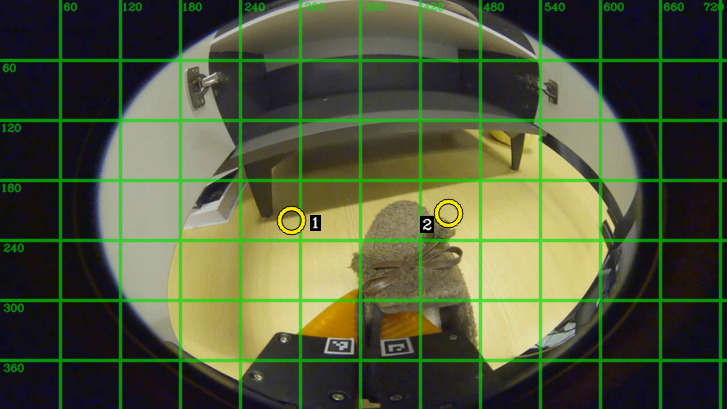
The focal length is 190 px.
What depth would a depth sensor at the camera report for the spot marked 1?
approximately 21.7 cm
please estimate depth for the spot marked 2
approximately 20.2 cm
